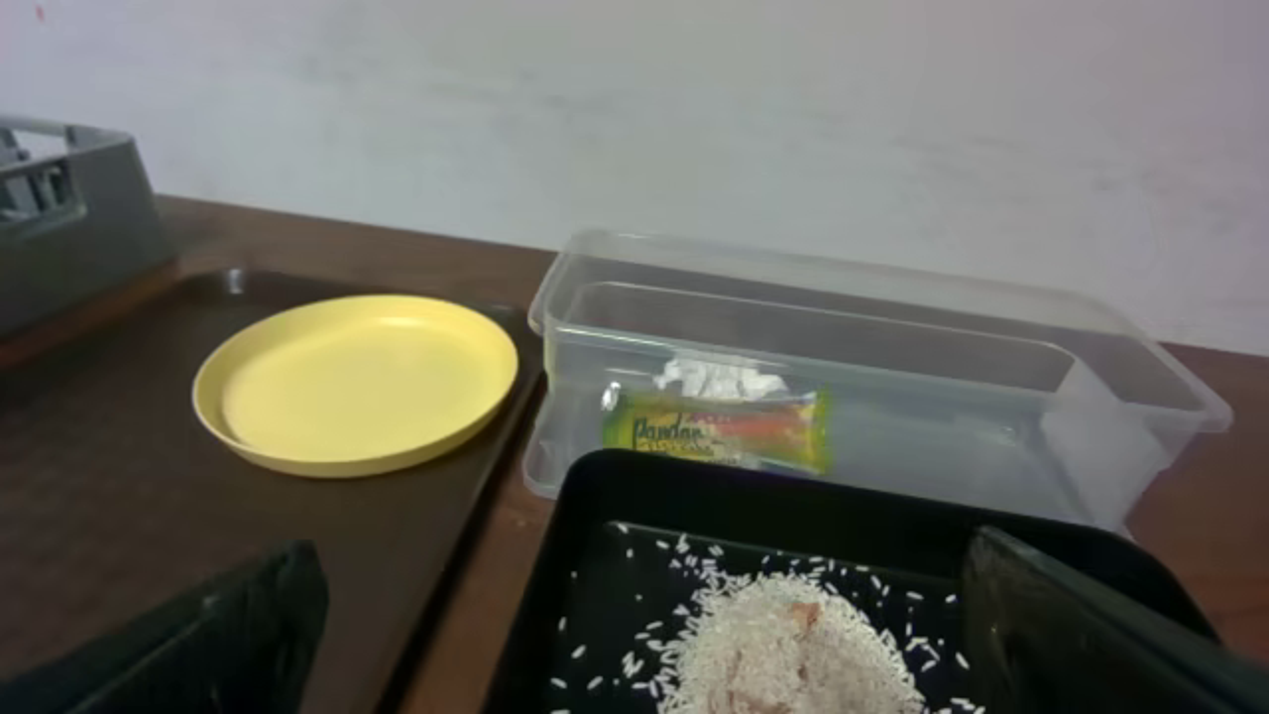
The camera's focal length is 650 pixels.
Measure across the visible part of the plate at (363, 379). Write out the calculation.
Physical size ~ 17.9 cm
Edges: (196, 406), (516, 366)
Apparent size = sqrt((516 - 196)**2 + (406 - 366)**2) = 322 px
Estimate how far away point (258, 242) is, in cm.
58.8
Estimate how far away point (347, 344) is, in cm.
43.8
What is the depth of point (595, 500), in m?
0.314
